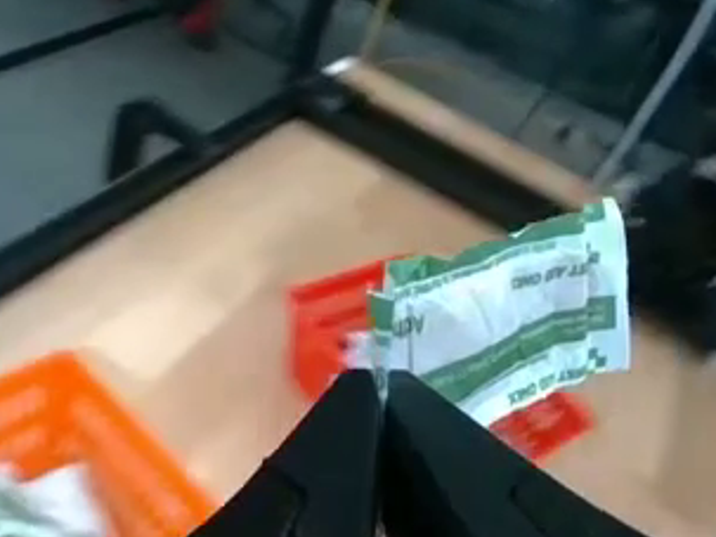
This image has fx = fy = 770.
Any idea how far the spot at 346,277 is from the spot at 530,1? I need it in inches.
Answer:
109.6in
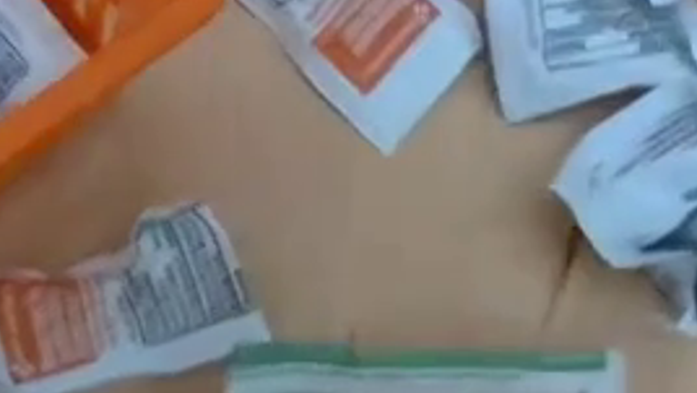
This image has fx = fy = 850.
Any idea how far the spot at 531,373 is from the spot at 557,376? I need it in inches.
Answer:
0.2in
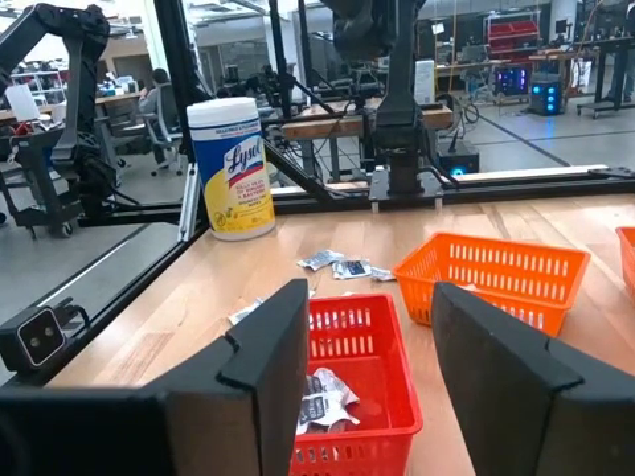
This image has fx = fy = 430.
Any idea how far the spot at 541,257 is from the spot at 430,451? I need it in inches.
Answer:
10.3in
